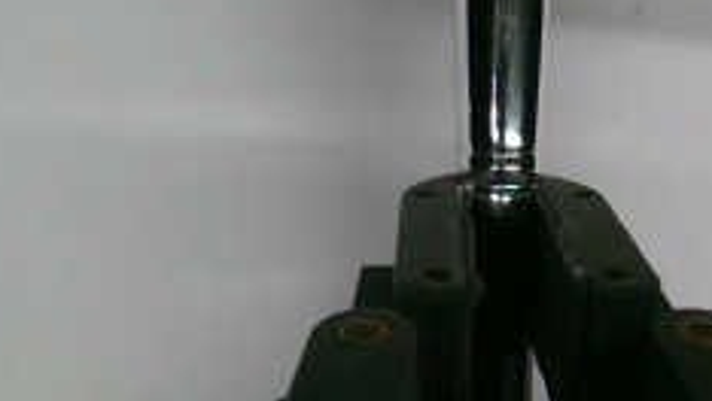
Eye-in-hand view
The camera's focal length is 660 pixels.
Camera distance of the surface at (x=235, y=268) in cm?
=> 12.7 cm
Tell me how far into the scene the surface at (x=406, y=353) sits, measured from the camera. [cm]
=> 6.9 cm
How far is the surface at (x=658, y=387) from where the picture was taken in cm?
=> 6.7 cm
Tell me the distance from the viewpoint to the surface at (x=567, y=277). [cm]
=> 7.8 cm
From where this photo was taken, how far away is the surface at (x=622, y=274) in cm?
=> 7.5 cm
